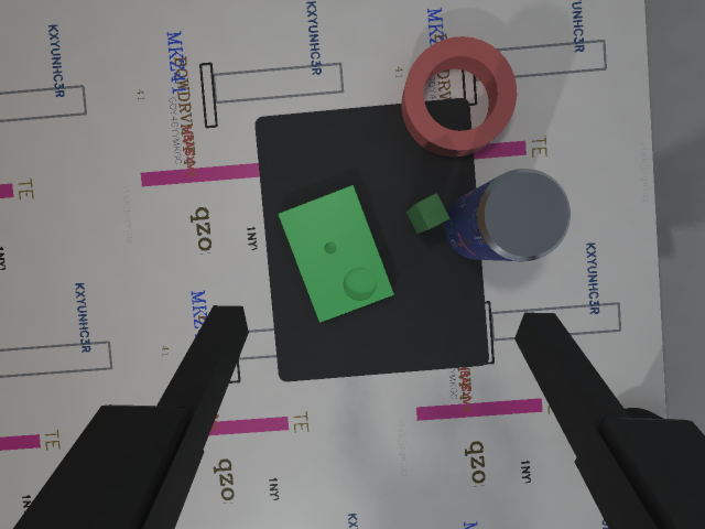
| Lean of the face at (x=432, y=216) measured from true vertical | 90 deg |
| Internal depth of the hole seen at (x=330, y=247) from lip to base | 0.5 cm |
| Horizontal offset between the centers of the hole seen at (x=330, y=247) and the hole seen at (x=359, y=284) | 5.0 cm |
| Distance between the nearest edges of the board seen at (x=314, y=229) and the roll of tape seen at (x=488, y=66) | 8.6 cm |
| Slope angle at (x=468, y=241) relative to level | 90 deg |
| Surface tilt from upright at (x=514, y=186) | 90 deg |
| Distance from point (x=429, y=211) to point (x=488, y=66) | 17.1 cm |
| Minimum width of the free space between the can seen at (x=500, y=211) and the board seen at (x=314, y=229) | 7.6 cm |
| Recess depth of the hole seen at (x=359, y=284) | 0.5 cm |
